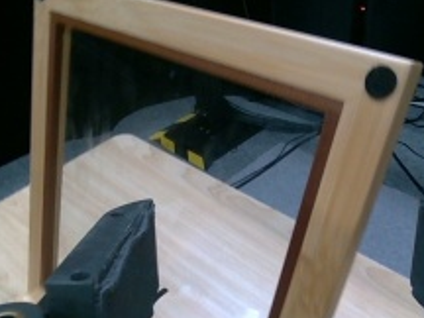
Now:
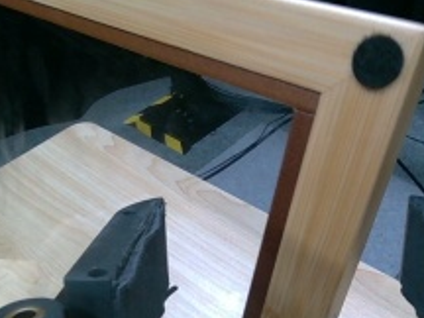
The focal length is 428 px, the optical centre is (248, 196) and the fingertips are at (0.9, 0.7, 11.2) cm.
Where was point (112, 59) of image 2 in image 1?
[191, 80]
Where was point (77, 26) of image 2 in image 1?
[165, 55]
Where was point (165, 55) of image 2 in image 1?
[233, 77]
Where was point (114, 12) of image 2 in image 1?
[198, 46]
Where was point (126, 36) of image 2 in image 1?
[205, 63]
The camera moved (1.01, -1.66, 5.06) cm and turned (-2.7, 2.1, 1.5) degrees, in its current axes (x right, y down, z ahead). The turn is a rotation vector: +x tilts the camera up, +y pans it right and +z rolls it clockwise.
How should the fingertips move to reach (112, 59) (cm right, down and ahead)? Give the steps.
Match in image 1: (191, 80)
Lens distortion: small
Corrected for the turn = (191, 80) rotated by (2.7, -2.1, -1.5) degrees = (171, 59)
Disparity in x = 171 - 112 = 59 px
Pixels from centre = 171 - 248 = -77 px
Depth = (focal length × move right - pixels from centre × move ahead) / disparity = (428 × 1.01 - (-77) × 5.06) / 59 = (432.28 - (-389.62)) / 59 = 821.9 / 59 = 13.9 cm
Right of the camera = (x - centre x) × depth / focal length = (112 - 248) × 13.9 / 428 = -4.4 cm
Down from the camera = (y - centre y) × depth / focal length = (59 - 196) × 13.9 / 428 = -4.4 cm
Offset = (right, down, depth) - fingertips = (-4.4, -4.4, 13.9) - (0.9, 0.7, 11.2) = (-5.3, -5.1, 2.7) cm
Between the fingers? no
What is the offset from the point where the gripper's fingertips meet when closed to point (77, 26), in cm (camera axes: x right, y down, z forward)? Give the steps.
Match in image 1: (165, 55)
Lens distortion: small
Corrected for the turn = (165, 55) rotated by (2.7, -2.1, -1.5) degrees = (143, 34)
Disparity in x = 143 - 77 = 66 px
Pixels from centre = 143 - 248 = -105 px
Depth = (focal length × move right - pixels from centre × move ahead) / disparity = (428 × 1.01 - (-105) × 5.06) / 66 = (432.28 - (-531.3)) / 66 = 963.58 / 66 = 14.6 cm
Right of the camera = (x - centre x) × depth / focal length = (77 - 248) × 14.6 / 428 = -5.8 cm
Down from the camera = (y - centre y) × depth / focal length = (26 - 196) × 14.6 / 428 = -5.8 cm
Offset = (right, down, depth) - fingertips = (-5.8, -5.8, 14.6) - (0.9, 0.7, 11.2) = (-6.7, -6.5, 3.4) cm
Between the fingers? no
